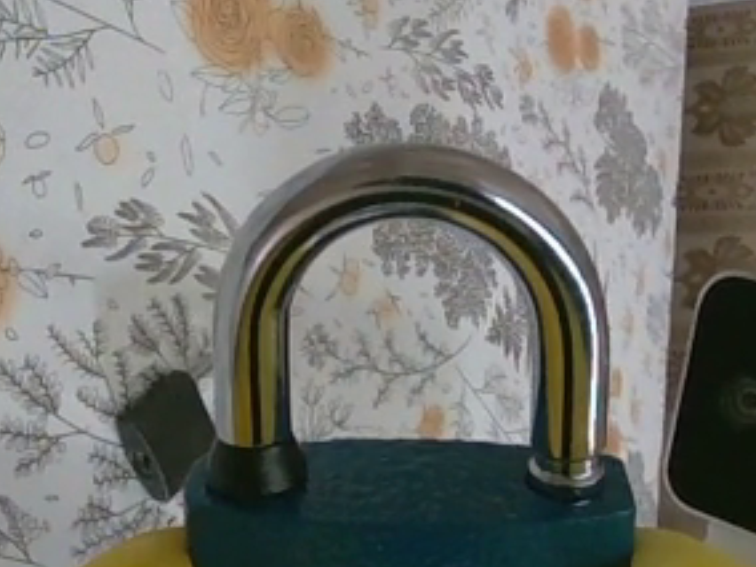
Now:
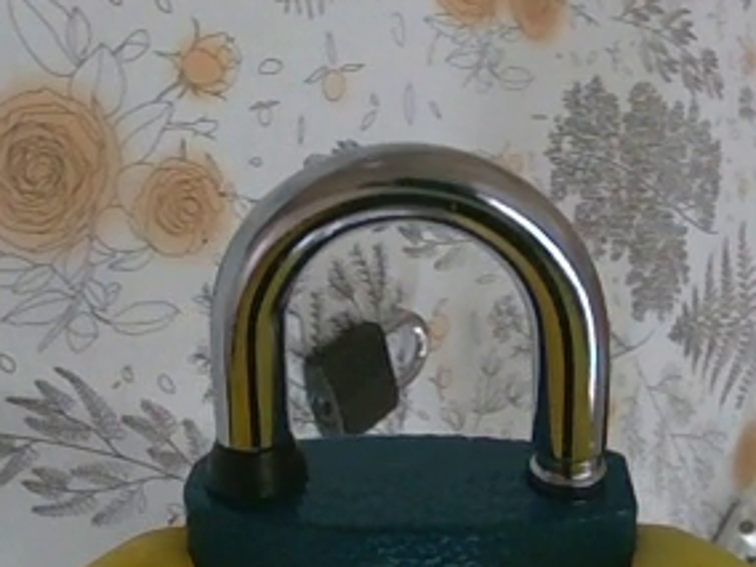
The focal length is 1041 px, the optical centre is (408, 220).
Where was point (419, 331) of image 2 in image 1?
hidden
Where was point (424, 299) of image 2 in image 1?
hidden
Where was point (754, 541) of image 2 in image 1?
hidden
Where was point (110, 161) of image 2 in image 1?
out of view
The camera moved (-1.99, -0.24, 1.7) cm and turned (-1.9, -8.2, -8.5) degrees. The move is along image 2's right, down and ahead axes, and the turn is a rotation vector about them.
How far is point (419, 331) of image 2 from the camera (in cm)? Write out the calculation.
In image 1: hidden, so can't triangulate
Estimated depth ≈ 34.8 cm
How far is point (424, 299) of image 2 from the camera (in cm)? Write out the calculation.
In image 1: hidden, so can't triangulate
Estimated depth ≈ 36.1 cm
